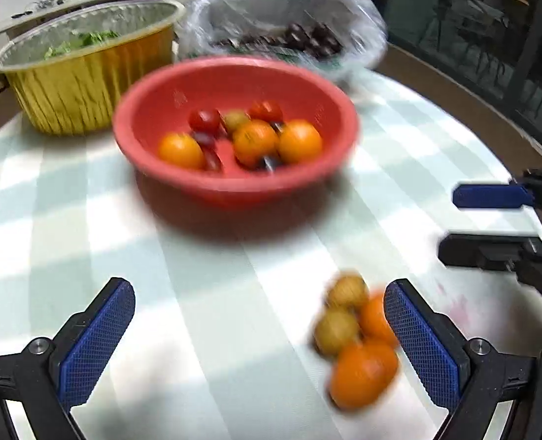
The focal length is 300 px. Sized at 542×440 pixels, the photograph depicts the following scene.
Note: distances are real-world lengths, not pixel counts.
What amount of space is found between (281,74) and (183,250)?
0.654 ft

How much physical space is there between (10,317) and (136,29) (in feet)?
1.33

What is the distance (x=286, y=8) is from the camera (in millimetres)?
361

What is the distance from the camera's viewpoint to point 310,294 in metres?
0.19

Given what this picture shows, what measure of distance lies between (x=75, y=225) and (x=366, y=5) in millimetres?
395

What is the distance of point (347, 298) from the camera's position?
0.17m

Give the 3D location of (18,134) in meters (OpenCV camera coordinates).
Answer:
(-0.309, -0.099, 0.266)

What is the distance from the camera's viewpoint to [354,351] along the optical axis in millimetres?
139

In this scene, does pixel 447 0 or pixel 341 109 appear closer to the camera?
pixel 341 109

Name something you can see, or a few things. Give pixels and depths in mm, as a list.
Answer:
- bench (20, 224): 192 mm

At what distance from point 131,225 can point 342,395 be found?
0.591 feet

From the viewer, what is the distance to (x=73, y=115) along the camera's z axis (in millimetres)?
248

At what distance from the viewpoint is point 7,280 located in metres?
0.16

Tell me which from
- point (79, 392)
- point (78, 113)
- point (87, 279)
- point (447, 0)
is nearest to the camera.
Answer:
point (79, 392)

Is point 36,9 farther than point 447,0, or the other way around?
point 447,0

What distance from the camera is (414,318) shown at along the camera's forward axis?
0.285ft

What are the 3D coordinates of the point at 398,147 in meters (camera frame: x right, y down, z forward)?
(0.143, -0.078, 0.309)

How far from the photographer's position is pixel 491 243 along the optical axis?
114 mm
